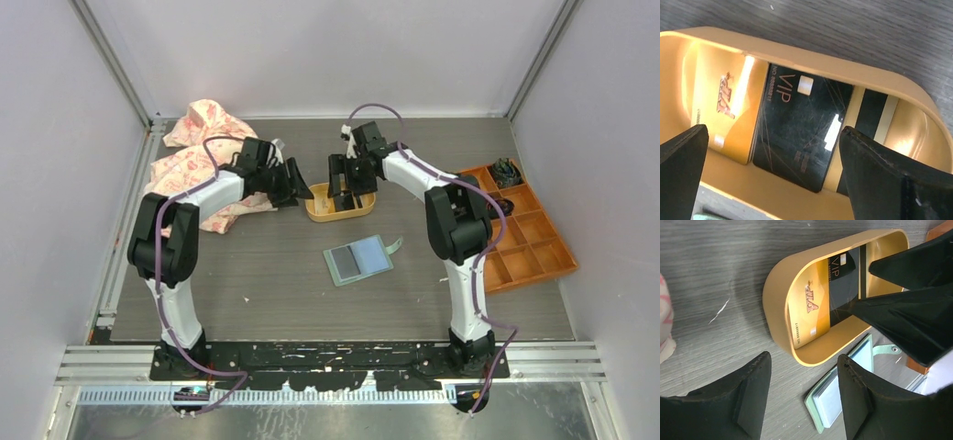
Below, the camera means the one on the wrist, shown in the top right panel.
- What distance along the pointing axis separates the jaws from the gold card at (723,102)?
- 3.7 centimetres
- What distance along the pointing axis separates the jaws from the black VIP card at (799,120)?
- 1.7 centimetres
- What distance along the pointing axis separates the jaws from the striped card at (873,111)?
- 1.0 centimetres
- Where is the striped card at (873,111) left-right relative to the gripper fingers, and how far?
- right: 5.9 centimetres
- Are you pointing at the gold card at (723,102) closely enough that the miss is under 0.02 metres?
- nope
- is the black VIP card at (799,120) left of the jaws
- nope
